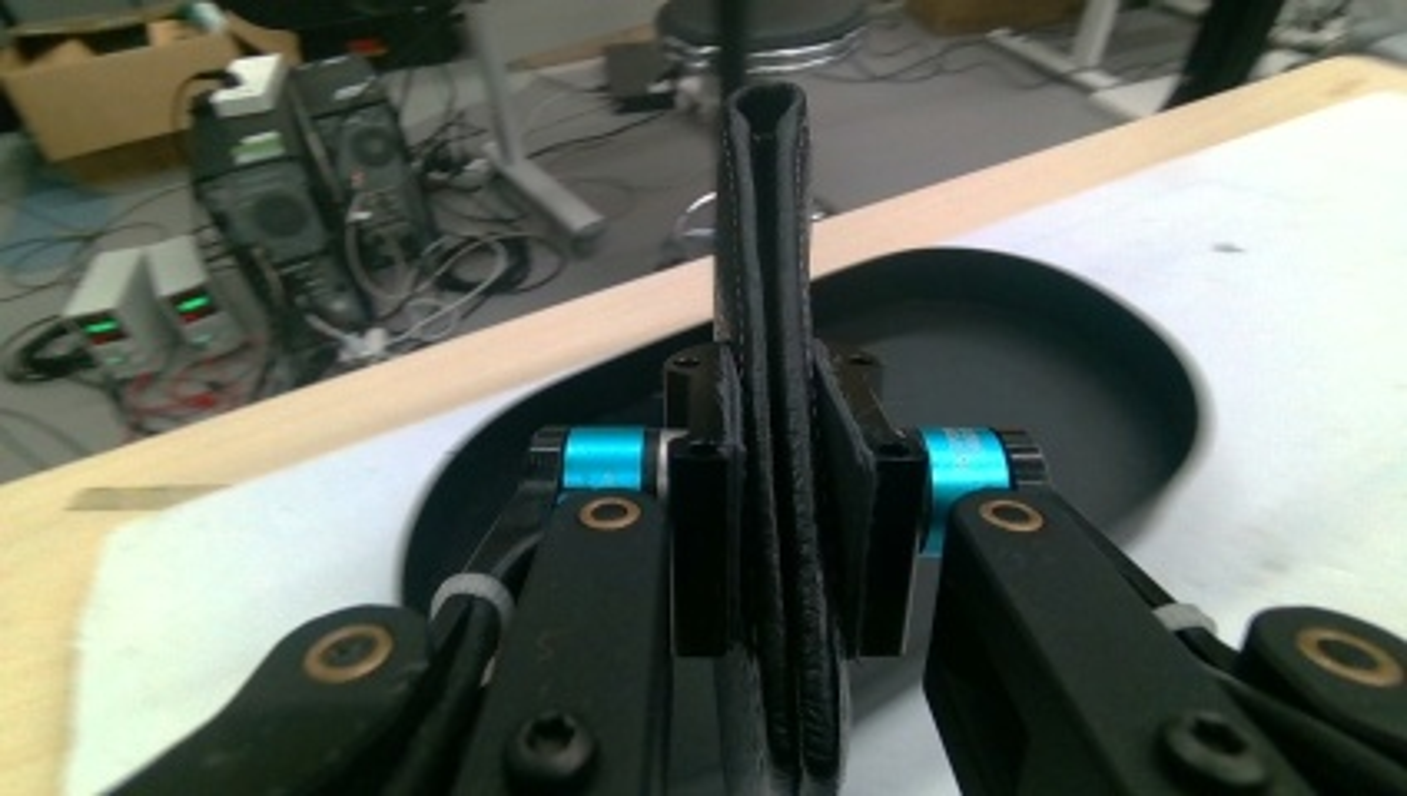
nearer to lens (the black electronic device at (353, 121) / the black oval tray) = the black oval tray
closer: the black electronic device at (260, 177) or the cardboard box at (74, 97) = the black electronic device
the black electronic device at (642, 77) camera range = 2110mm
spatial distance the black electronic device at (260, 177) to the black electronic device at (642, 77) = 1253mm
